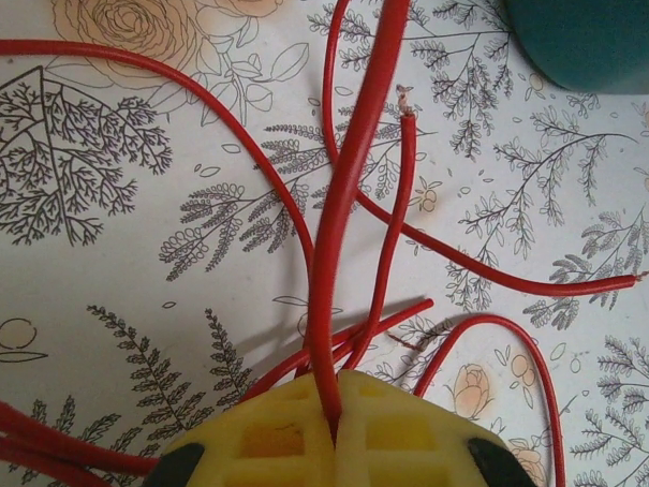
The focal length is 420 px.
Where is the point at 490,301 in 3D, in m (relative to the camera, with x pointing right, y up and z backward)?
(0.063, -0.022, -0.157)

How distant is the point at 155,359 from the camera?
107 millimetres

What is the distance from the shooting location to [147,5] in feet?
0.402

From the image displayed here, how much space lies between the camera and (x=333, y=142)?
0.458 feet

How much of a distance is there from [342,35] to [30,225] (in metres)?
0.117

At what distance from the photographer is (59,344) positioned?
0.099 m

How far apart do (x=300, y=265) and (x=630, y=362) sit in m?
0.163

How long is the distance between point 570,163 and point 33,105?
0.209 m

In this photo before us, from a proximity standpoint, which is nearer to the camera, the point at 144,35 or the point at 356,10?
the point at 144,35

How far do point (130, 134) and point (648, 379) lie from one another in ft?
0.768

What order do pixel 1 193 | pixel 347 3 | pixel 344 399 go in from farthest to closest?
1. pixel 347 3
2. pixel 1 193
3. pixel 344 399

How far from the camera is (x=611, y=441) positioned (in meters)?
0.171

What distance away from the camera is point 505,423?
150 millimetres

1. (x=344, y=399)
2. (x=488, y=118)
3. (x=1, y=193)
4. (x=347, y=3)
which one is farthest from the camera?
(x=488, y=118)

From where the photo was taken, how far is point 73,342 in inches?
3.93

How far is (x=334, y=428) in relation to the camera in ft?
0.224

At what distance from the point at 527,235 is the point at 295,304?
107 mm

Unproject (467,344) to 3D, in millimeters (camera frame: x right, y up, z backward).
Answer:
(51, -36, -149)

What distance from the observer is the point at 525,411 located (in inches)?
6.09

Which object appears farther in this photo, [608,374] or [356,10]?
[608,374]

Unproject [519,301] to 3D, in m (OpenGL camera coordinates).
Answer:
(0.077, -0.023, -0.164)

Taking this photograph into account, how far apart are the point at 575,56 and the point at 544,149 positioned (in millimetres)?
39

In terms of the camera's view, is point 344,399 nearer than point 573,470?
Yes
